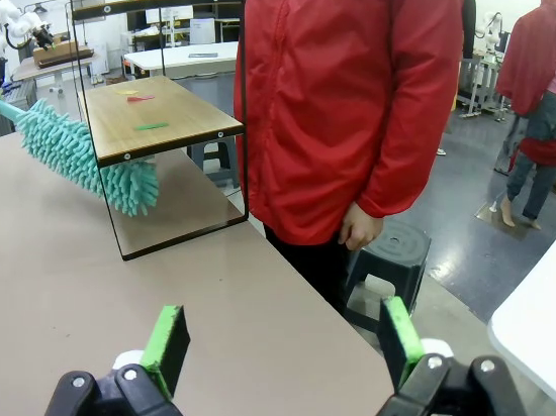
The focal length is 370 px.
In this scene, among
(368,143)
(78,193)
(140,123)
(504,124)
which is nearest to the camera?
(140,123)

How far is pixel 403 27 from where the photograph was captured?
0.434 m

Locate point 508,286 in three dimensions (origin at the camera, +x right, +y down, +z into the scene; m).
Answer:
(1.238, 0.418, 1.641)

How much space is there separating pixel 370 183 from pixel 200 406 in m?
0.401

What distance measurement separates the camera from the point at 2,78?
0.529m

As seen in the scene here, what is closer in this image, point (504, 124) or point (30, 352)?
point (30, 352)

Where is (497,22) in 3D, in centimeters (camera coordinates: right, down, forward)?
(274.9, -229.7, 351.5)

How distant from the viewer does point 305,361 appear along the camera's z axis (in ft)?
1.213

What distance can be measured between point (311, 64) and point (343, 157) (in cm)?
14.9

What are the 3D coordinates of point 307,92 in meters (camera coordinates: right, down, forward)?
(0.045, -0.171, 0.518)

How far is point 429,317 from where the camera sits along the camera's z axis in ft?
4.852

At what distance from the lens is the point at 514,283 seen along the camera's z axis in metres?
1.658

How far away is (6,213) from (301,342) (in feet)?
1.977

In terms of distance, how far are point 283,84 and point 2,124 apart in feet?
8.866

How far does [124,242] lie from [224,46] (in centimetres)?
201.9

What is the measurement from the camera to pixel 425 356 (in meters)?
0.097

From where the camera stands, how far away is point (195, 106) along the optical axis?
1.856 feet

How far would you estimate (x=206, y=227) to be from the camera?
559 mm

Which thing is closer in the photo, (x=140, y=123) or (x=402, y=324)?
(x=402, y=324)

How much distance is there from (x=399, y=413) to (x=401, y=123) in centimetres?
46.6

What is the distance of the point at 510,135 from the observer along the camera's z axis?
2.652m

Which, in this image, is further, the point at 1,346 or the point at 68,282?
the point at 68,282

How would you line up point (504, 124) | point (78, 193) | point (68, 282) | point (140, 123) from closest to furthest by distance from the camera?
1. point (68, 282)
2. point (140, 123)
3. point (78, 193)
4. point (504, 124)
